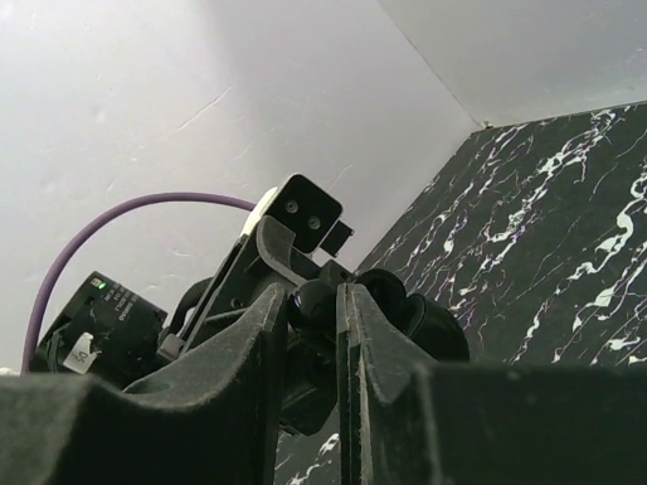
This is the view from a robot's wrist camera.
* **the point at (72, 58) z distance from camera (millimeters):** 648
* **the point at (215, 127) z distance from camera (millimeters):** 715
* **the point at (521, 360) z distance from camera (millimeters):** 403
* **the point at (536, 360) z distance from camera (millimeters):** 392
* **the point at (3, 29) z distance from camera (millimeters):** 621
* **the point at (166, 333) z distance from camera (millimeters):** 288
